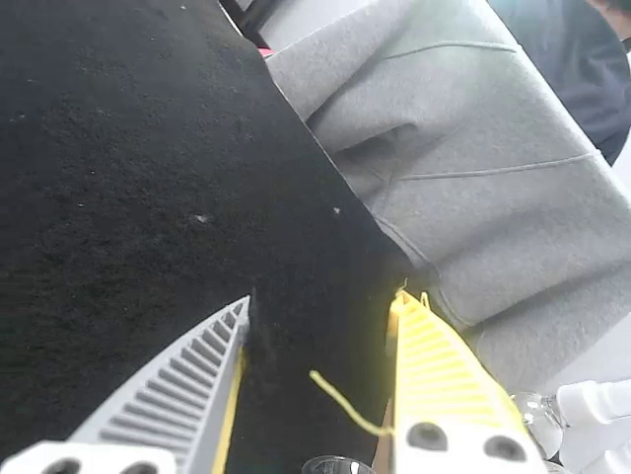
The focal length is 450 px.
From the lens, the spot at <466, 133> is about 55.0 cm away.
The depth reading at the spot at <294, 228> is 35.1 cm.
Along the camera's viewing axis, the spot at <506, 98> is 50.7 cm out.
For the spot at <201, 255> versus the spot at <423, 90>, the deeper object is the spot at <423, 90>.
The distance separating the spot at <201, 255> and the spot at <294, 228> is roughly 10.1 cm.
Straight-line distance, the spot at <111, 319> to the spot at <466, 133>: 47.6 cm.
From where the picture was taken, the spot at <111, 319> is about 20.7 cm away.
